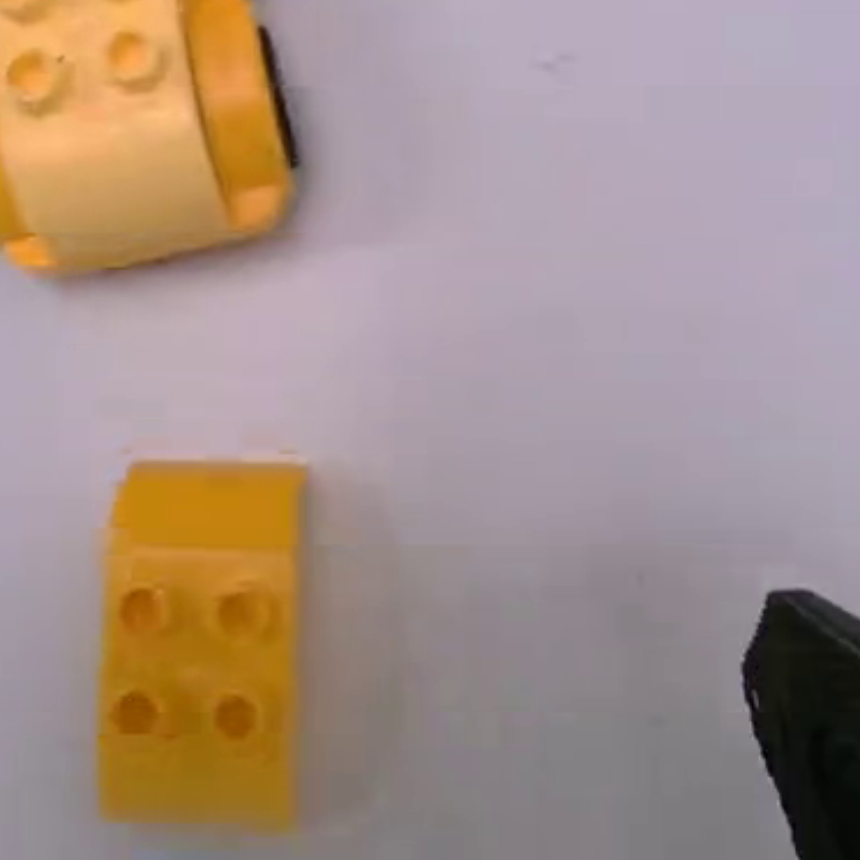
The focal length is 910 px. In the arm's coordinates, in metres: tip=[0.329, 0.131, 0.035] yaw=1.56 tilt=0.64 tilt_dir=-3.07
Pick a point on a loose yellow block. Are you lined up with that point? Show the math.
Loose yellow block: at (204, 679)
Spot straight below the gripper: (349, 578)
Error right in the image ≈ -0.023 m
Error up in the image ≈ -0.013 m
Image right, in the arm's axes = (cos(yaw), sin(yaw)) = (cos(1.56), sin(1.56)) = (0.011, 1.000)
Image up, in the arm's axes = (-sin(yaw), cos(yaw)) = (-1.000, 0.011)
Move = error right × image right + error up × image up = -0.023 × (0.011, 1.000) + (-0.013) × (-1.000, 0.011) = (0.013, -0.023) m
Target = tip + move = (0.329, 0.131) + (0.013, -0.023) = (0.342, 0.108) m
Length of the move = √(0.013² + (-0.023)²) = 0.026 m
Lined up (within 0.02 m)? 0.026 ≥ 0.02, so no
